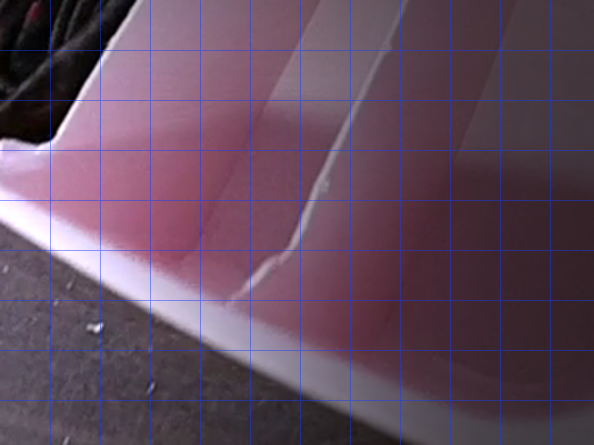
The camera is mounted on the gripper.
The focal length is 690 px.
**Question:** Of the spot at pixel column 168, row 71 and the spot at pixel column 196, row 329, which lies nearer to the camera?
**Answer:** The spot at pixel column 196, row 329.

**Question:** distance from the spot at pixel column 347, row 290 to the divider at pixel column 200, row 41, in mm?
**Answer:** 69 millimetres.

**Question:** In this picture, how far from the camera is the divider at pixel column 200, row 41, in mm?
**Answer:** 159 millimetres.

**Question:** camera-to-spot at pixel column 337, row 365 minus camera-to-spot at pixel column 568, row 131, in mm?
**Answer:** -83 millimetres.

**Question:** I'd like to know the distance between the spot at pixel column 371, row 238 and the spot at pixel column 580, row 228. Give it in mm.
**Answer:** 57 millimetres.

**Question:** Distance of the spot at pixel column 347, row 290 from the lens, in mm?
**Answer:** 139 millimetres.

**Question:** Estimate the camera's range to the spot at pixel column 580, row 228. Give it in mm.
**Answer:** 159 millimetres.

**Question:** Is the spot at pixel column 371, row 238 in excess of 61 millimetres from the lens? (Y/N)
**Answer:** Y.

